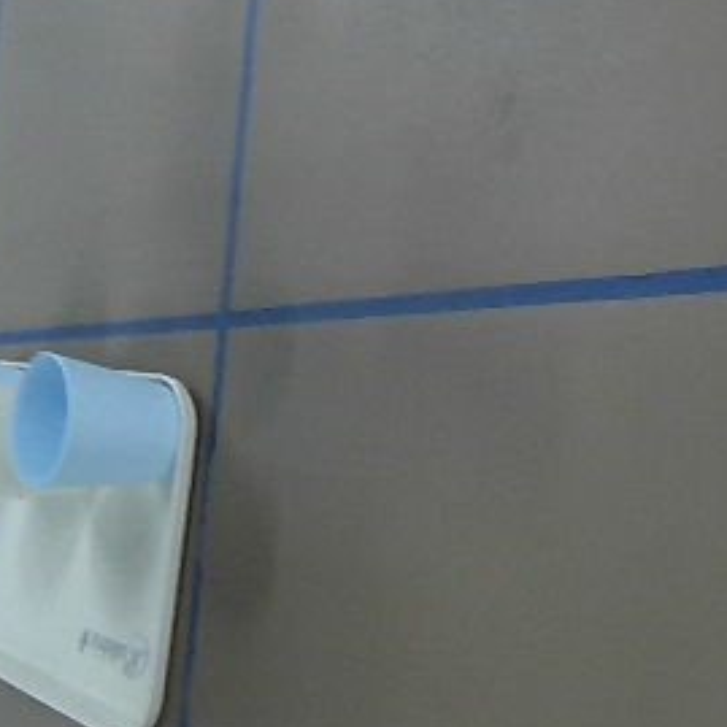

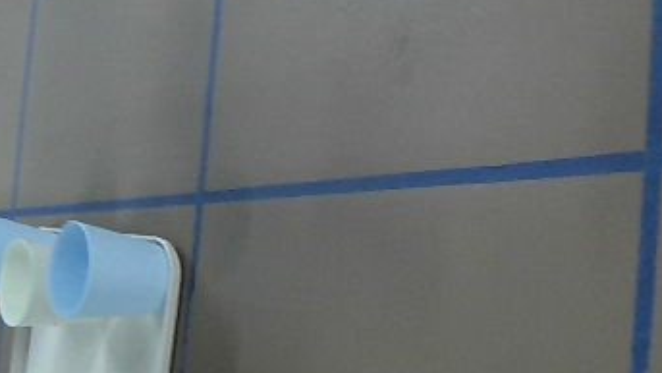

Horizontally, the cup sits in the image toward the left.
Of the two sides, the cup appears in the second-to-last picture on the left.
